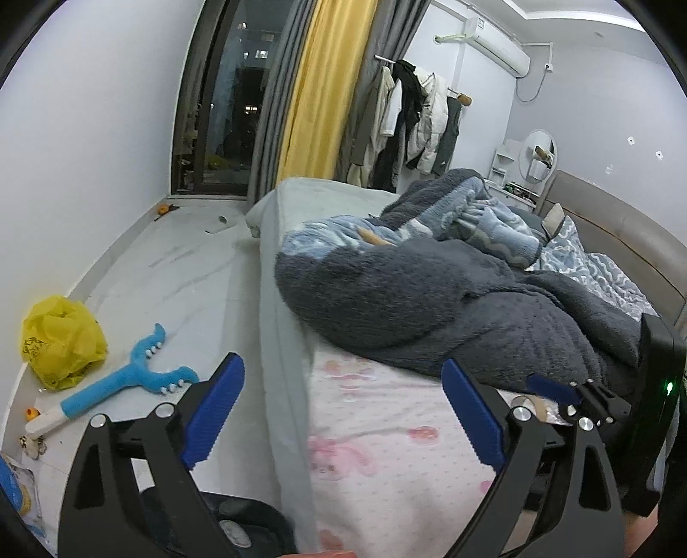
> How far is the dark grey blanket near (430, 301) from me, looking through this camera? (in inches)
I'd estimate 10.4 inches.
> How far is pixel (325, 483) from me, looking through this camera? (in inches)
I'd estimate 7.2 inches.
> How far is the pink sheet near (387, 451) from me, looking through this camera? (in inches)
I'd estimate 7.8 inches.
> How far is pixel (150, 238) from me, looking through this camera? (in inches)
I'd estimate 49.8 inches.
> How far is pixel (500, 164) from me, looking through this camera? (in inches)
I'd estimate 81.8 inches.
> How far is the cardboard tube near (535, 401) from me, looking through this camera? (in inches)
I'd estimate 8.5 inches.
